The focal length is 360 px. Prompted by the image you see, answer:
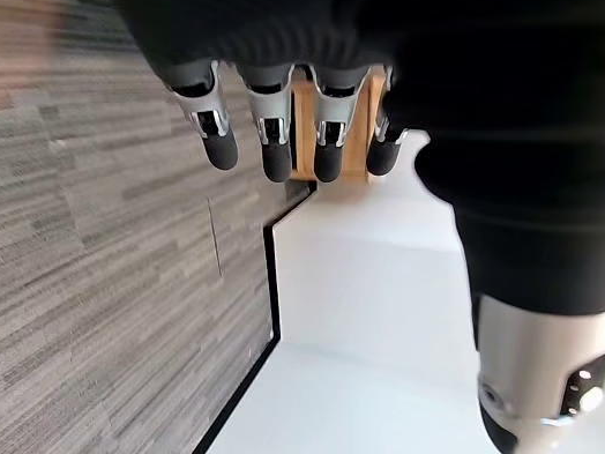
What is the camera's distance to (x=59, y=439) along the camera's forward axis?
75.2 cm

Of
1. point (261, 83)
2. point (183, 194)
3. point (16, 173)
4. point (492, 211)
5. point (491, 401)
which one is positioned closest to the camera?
point (492, 211)

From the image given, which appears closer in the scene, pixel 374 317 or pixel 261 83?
pixel 261 83

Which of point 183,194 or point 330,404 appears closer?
point 183,194

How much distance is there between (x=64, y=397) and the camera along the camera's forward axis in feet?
2.48

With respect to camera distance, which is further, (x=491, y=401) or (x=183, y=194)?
(x=183, y=194)

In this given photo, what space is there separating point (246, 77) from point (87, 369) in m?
0.89

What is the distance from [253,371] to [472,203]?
5.056ft

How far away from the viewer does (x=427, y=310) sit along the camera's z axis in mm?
1306

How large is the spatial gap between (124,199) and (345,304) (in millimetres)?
908

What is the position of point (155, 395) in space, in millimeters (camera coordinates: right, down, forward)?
(-405, 468, 1001)

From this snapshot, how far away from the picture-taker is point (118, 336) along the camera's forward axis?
86.8 cm

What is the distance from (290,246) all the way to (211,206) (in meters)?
0.43

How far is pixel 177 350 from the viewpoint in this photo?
1.07 m

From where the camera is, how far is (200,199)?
3.608 feet

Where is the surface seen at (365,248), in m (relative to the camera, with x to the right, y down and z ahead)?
(0.241, 0.084, 1.360)

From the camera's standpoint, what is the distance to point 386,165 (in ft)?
0.60

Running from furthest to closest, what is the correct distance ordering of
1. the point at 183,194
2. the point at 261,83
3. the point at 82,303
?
the point at 183,194 → the point at 82,303 → the point at 261,83

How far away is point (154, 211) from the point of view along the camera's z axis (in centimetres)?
94.3

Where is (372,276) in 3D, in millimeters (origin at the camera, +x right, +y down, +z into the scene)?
(271, 193, 1371)

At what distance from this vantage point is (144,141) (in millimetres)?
898

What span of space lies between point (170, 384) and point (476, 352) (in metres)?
1.04

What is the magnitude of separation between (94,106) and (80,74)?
6.0cm
